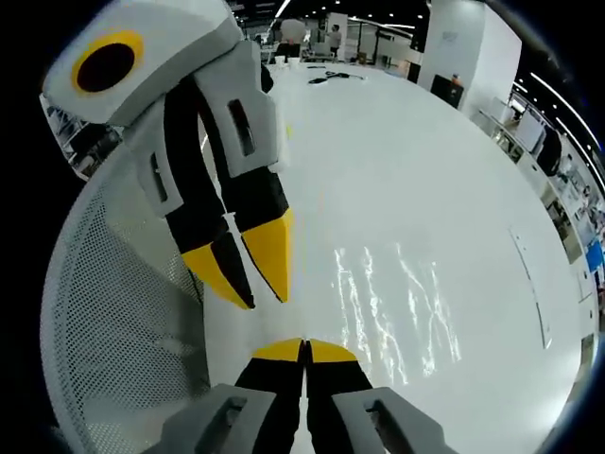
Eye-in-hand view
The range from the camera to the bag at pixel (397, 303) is 0.200 m.
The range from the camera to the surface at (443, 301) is 0.197 m.
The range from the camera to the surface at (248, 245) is 0.093 m.
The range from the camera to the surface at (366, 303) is 0.201 m.
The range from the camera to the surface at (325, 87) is 0.584 m.
